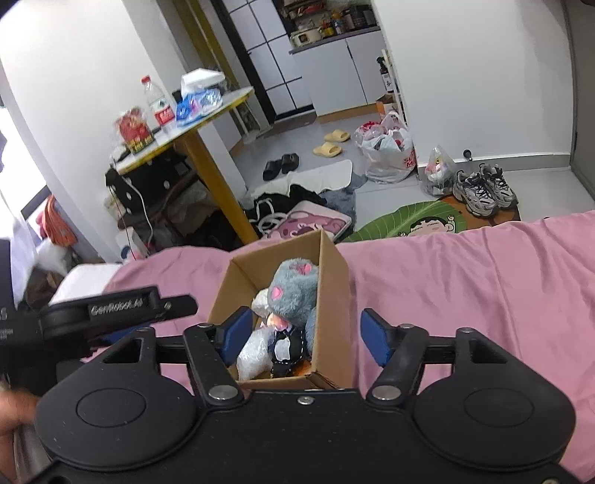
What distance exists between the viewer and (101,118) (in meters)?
1.144

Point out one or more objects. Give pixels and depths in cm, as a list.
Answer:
- grey plush toy (294, 294): 30.2 cm
- box (331, 290): 29.7 cm

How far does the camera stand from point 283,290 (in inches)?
12.09

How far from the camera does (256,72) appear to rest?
2581 millimetres

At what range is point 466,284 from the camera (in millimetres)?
315

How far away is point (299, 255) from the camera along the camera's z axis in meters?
0.377

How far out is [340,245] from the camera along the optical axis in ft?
1.513

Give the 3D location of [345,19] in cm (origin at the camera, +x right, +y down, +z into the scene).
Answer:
(35.3, -200.5, 182.9)

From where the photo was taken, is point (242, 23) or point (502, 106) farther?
point (242, 23)

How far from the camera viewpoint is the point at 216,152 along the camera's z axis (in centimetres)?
161.2

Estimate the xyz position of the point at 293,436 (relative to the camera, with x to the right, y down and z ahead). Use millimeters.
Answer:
(-2, 37, 44)

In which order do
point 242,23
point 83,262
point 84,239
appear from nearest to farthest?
point 84,239
point 83,262
point 242,23

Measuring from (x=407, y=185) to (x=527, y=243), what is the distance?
1019 millimetres

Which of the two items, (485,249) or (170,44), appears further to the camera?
(170,44)

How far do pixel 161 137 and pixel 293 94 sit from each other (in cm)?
234.9

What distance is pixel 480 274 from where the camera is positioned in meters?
0.310

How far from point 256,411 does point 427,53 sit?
4.109 ft

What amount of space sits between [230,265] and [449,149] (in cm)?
118.9
